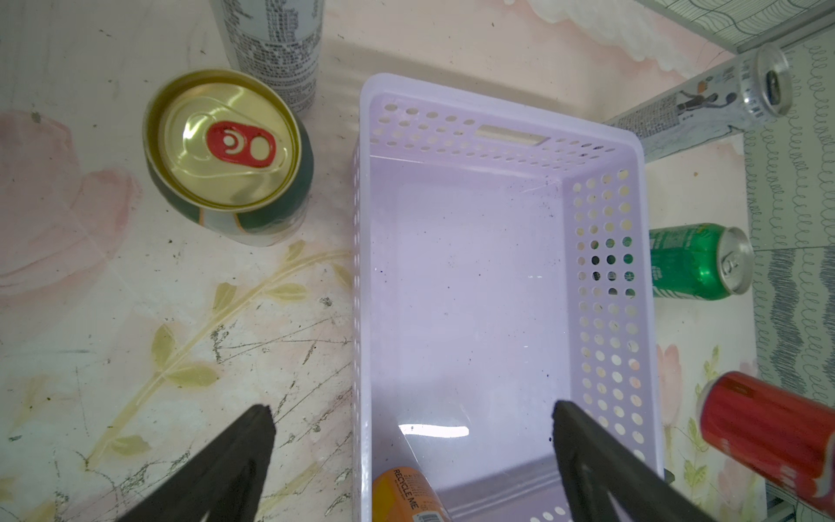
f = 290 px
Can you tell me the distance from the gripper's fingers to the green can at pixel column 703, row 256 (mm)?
292 mm

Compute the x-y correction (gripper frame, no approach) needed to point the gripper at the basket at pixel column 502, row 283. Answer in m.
Right by 0.092 m, then down by 0.070 m

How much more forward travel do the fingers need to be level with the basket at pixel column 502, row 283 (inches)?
7.5 in

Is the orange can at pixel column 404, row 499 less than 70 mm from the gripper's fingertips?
No

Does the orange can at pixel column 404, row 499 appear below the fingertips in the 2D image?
Yes

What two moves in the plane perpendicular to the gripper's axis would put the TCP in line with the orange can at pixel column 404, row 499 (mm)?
Left by 5 mm, then down by 146 mm

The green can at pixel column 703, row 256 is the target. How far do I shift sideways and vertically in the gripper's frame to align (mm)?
Right by 245 mm, then down by 25 mm

